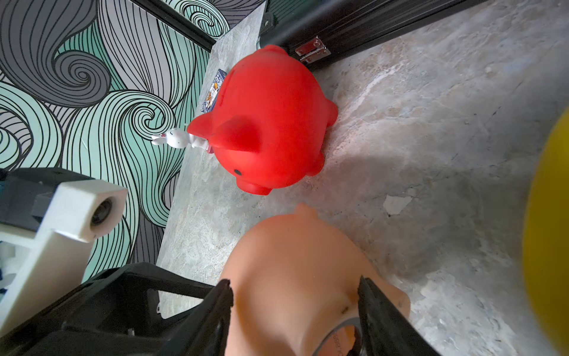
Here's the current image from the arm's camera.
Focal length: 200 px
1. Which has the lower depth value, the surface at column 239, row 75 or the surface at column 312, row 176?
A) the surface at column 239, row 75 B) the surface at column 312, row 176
A
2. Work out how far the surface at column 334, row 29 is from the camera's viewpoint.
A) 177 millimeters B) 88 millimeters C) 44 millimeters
A
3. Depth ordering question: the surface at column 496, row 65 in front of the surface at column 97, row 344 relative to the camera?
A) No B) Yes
A
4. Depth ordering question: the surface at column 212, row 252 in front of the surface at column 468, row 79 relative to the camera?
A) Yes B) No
B
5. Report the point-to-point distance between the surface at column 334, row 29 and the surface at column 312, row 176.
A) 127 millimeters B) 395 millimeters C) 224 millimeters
A
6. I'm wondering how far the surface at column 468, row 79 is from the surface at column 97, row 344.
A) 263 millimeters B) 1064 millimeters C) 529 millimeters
A
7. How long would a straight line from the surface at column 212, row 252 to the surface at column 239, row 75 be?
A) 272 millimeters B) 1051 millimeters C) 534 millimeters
A
